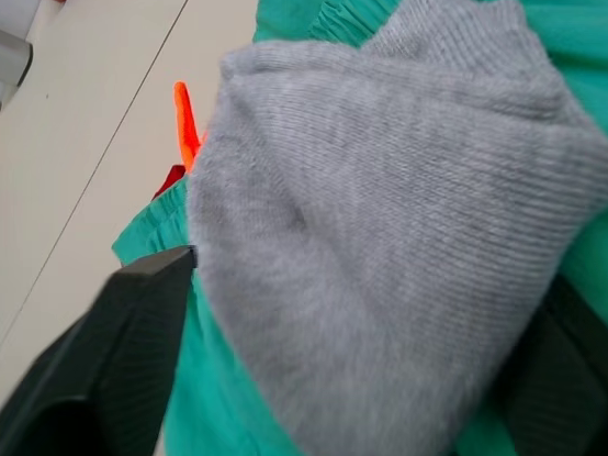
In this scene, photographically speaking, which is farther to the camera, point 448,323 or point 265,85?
point 265,85

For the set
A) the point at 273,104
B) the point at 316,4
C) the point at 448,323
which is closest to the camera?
the point at 448,323

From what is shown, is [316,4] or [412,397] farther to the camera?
[316,4]

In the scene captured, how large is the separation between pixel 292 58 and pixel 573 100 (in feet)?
0.192

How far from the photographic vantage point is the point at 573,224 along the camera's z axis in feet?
0.211

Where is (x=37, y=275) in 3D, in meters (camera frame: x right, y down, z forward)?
(-0.225, 0.040, 0.363)

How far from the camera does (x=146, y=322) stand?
0.071m

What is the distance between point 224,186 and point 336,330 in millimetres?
44

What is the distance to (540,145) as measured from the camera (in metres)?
0.062

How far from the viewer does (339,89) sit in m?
0.085

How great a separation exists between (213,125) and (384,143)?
53mm

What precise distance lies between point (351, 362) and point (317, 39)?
0.315 ft

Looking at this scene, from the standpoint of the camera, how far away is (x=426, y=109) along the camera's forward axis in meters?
0.074

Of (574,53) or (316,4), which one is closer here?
(574,53)

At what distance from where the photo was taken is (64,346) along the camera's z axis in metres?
0.062

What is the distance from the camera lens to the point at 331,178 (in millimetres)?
90

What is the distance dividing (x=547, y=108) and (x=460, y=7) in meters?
0.029

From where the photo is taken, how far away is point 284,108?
9.3 centimetres

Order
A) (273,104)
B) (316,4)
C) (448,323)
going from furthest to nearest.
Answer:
(316,4) → (273,104) → (448,323)

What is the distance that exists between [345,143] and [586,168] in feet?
0.140

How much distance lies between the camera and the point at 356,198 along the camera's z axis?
0.085m

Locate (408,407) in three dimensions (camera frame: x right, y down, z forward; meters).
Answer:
(0.018, 0.031, 0.075)

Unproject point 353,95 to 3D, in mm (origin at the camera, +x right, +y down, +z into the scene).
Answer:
(10, -26, 83)
